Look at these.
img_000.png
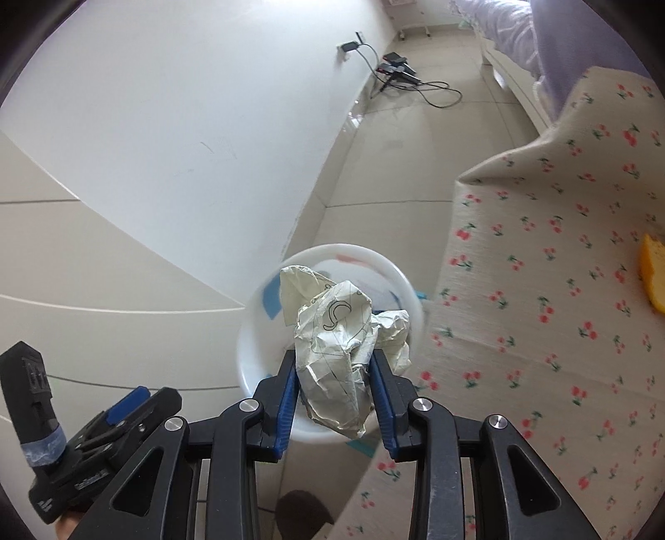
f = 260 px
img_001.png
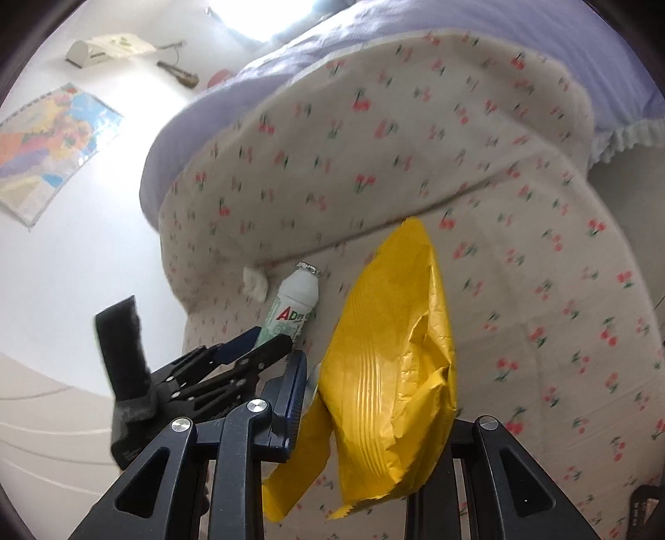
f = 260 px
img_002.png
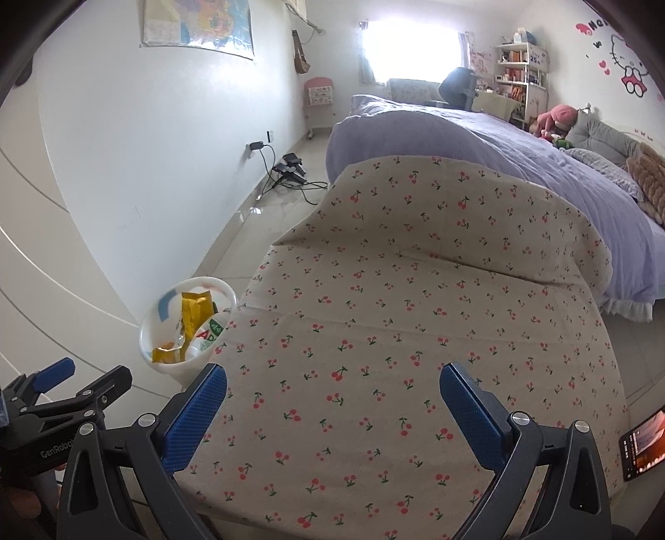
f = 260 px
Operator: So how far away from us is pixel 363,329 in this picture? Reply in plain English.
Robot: The depth at pixel 363,329 is 302 mm.
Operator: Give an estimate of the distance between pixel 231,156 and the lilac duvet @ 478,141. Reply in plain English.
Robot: The straight-line distance between pixel 231,156 and the lilac duvet @ 478,141 is 1092 mm.
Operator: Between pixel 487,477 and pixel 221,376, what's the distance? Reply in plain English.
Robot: Measured point to point, pixel 487,477 and pixel 221,376 are 246 mm apart.
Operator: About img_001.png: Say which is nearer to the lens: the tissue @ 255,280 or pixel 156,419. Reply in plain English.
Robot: Comparing the tissue @ 255,280 and pixel 156,419, the smaller distance from the camera belongs to pixel 156,419.
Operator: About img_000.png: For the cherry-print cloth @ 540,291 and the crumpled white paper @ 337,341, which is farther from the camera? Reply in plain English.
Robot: Of the two, the cherry-print cloth @ 540,291 and the crumpled white paper @ 337,341, the farther is the cherry-print cloth.
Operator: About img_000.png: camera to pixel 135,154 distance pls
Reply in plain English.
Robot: In camera coordinates, pixel 135,154 has a depth of 279 mm.
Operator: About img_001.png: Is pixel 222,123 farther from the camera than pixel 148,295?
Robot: No.
